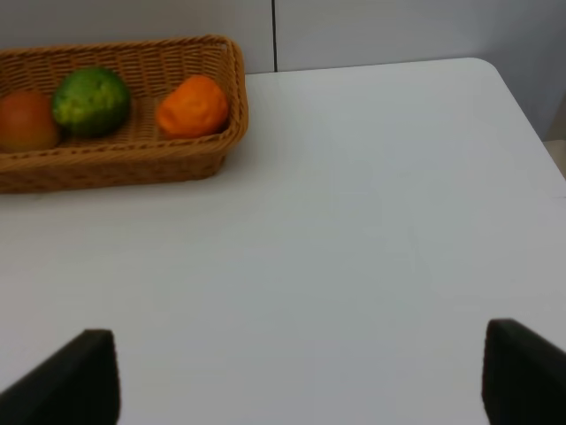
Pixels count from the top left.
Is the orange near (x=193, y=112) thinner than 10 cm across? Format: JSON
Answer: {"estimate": true}
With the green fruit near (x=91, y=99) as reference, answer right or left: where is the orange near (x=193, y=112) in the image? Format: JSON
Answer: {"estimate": "right"}
